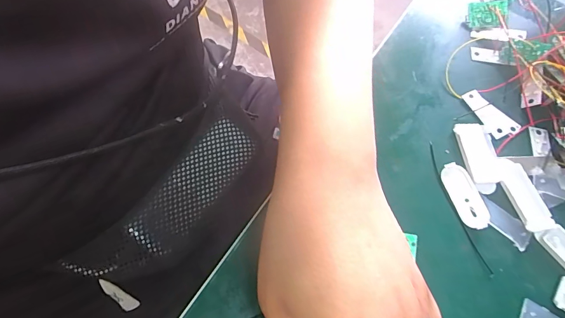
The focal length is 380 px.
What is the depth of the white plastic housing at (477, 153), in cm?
30.3
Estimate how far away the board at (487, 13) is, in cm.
37.1
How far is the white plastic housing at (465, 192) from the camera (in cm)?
28.5
